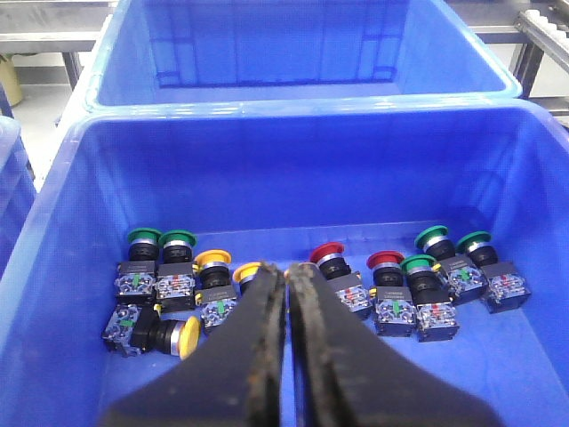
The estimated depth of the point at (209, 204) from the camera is 45.9cm.
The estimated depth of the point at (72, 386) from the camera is 31.4cm.
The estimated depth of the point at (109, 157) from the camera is 40.0cm.
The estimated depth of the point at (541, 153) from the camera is 39.6cm.
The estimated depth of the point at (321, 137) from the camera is 41.3cm.
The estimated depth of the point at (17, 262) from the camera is 27.1cm.
